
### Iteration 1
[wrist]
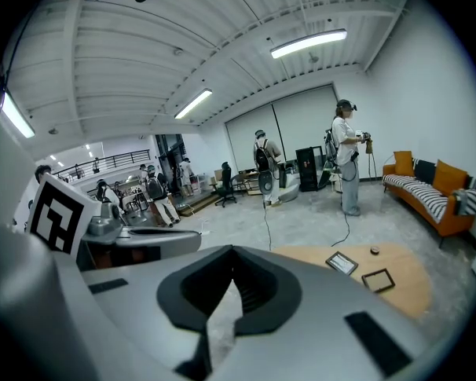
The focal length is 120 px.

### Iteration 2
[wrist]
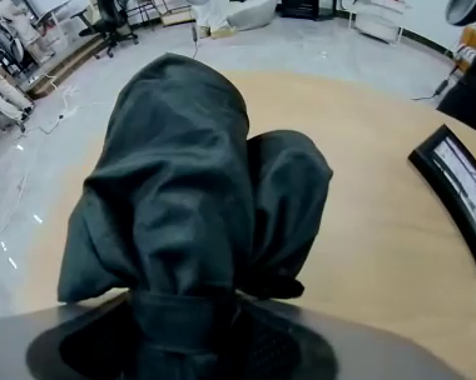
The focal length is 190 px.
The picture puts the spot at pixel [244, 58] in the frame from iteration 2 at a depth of 4.1 feet.
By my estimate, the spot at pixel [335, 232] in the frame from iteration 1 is 3.9 feet from the camera.
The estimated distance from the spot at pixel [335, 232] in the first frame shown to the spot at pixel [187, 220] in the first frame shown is 9.6 feet.
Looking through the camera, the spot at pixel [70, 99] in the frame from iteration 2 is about 4.2 feet away.
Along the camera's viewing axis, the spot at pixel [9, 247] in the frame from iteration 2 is 1.8 feet out.
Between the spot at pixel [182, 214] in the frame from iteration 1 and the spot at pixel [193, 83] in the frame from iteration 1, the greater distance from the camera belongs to the spot at pixel [182, 214] in the frame from iteration 1.
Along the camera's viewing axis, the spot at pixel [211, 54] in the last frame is 4.3 feet out.
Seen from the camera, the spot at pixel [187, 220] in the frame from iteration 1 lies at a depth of 9.1 feet.
